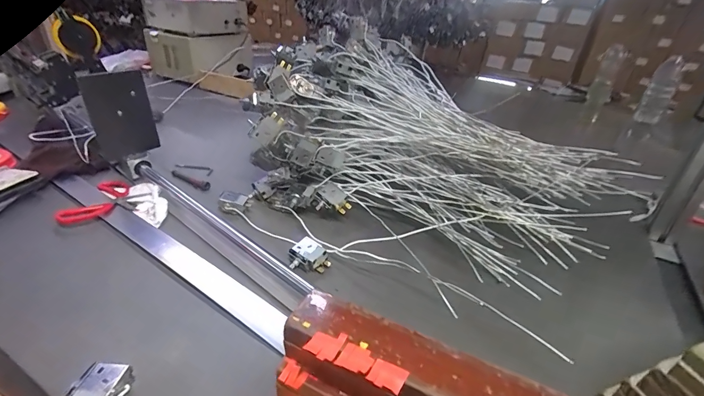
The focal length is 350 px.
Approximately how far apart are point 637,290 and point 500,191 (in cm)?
22.6

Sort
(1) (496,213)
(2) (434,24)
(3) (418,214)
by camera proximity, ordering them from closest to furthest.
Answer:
(1) (496,213) < (3) (418,214) < (2) (434,24)

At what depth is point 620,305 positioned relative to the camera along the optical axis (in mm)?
472

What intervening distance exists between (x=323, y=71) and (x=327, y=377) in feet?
1.85

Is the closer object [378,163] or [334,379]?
[334,379]

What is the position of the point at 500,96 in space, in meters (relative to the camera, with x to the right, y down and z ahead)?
(0.909, -0.623, 2.120)

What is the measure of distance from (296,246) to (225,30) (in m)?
1.14

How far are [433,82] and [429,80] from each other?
0.033 feet

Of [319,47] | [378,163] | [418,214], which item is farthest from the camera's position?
[319,47]

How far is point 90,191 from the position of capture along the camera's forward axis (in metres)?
0.65

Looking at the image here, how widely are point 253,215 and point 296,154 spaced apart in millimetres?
137

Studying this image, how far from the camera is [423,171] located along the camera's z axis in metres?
0.61

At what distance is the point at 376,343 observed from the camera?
0.23 metres

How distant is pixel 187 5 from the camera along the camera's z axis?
118.9 centimetres

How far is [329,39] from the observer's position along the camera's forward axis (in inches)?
29.25

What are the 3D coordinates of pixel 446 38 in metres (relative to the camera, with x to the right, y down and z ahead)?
(0.689, -1.160, 2.515)

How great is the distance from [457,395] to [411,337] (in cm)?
4.4

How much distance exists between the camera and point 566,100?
1.58m

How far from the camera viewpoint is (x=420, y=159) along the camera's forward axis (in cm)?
61.3

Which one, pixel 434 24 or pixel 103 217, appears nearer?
pixel 103 217

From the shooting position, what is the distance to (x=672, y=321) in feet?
1.43

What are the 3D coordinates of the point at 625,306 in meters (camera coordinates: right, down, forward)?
(0.369, 0.146, 0.468)
